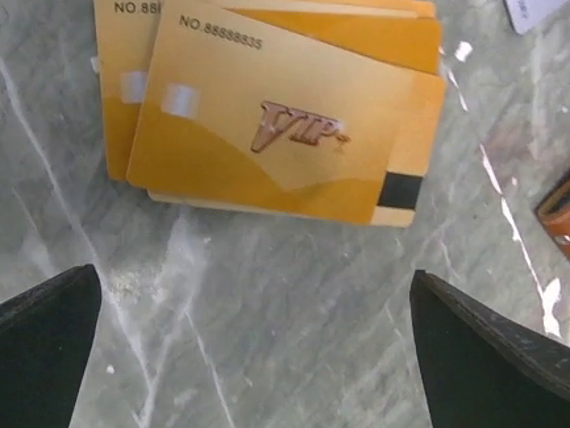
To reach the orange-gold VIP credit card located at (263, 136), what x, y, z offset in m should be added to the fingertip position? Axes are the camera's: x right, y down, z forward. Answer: (0.002, -0.042, 0.025)
